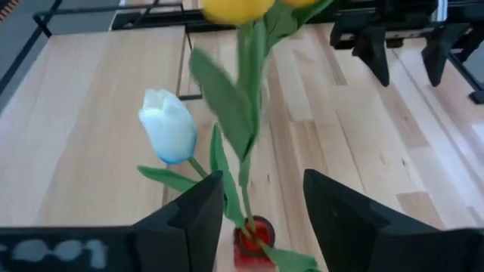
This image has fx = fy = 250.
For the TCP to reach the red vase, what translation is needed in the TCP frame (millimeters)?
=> 1 to the left, 180 down and 128 forward
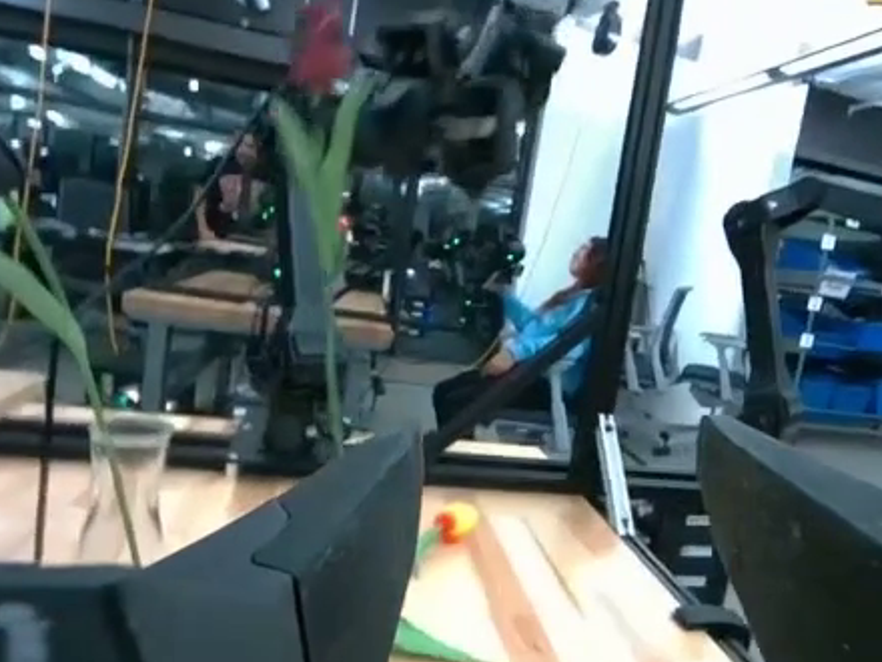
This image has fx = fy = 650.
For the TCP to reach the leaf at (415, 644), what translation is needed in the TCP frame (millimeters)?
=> 76 to the left, 308 down and 258 forward
